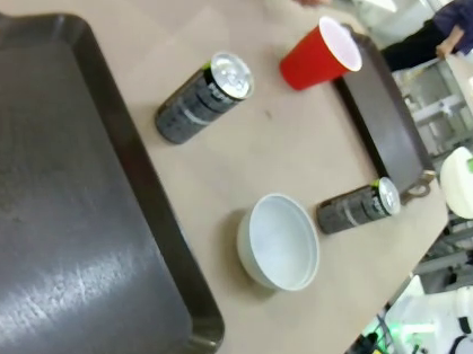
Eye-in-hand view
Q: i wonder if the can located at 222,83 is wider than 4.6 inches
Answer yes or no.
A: no
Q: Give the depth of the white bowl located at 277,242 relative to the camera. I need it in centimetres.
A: 50.4 centimetres, roughly.
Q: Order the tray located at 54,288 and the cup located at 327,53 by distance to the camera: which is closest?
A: The tray, it seems.
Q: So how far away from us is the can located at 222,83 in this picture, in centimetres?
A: The camera is 35.8 centimetres from the can located at 222,83.
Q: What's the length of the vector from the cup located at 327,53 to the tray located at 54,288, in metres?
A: 0.482 metres
